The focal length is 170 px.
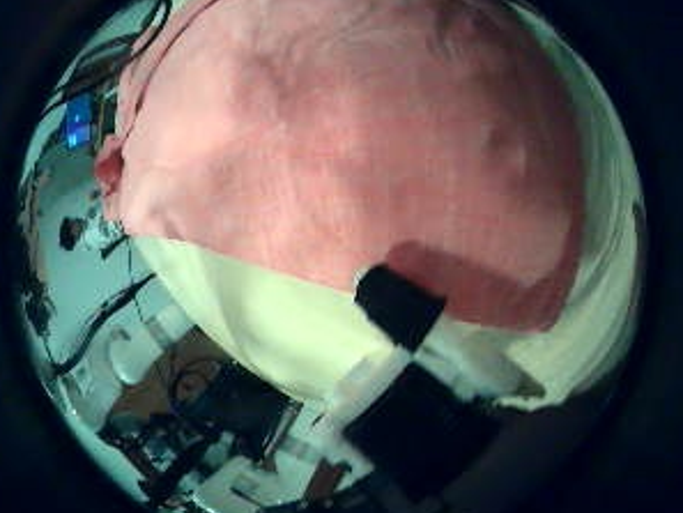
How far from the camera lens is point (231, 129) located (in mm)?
61

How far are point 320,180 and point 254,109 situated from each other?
0.152 feet

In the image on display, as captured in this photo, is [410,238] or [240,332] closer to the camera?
[410,238]

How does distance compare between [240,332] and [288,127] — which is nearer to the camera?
[288,127]

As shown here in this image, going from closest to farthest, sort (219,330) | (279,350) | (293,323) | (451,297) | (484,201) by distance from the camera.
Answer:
(484,201) < (451,297) < (293,323) < (279,350) < (219,330)

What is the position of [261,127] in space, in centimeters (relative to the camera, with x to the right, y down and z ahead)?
(-3.4, -5.5, 5.8)

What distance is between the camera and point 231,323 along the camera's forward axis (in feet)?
0.625

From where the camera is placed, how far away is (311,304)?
107 millimetres

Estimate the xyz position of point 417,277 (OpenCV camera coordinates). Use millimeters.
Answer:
(31, 9, 68)

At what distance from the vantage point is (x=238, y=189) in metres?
0.077

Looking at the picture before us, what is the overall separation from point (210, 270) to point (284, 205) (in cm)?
12.7

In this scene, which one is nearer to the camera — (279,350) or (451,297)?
(451,297)

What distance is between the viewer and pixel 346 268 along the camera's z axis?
0.078 metres

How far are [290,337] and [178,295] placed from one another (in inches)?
13.00

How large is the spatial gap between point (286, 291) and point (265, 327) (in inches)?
2.88

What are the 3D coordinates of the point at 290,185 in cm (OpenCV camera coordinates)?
(-2.1, -3.0, 6.7)

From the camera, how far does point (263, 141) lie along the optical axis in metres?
0.061

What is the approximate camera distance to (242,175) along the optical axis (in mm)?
72

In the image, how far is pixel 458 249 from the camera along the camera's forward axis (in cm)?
5.7

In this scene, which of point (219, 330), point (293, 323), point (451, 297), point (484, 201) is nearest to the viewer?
point (484, 201)

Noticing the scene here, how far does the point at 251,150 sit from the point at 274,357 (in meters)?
0.219

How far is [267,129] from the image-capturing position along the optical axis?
5.7 centimetres

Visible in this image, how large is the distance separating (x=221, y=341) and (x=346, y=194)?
0.372 metres
